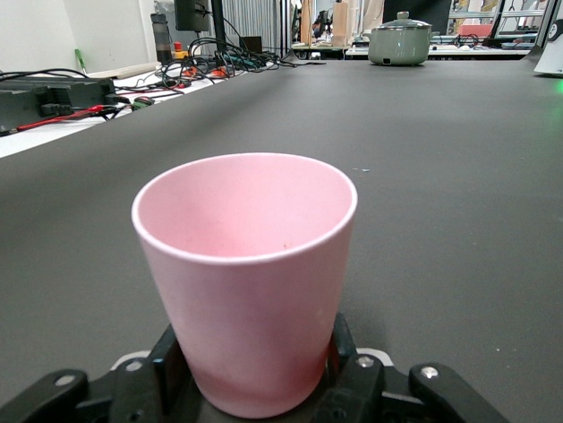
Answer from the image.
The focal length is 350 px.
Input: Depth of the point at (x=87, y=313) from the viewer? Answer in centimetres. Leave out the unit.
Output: 18.1
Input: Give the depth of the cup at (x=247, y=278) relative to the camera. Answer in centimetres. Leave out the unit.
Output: 8.2
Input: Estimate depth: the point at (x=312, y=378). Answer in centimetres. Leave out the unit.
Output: 12.6
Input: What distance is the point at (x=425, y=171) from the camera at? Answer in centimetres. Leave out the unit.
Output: 35.3
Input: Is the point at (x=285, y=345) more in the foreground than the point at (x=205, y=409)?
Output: yes
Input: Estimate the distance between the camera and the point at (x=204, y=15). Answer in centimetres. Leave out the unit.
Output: 140.5
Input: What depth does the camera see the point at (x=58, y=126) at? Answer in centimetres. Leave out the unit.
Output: 59.2
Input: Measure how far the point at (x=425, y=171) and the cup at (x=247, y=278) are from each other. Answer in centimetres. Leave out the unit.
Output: 31.8
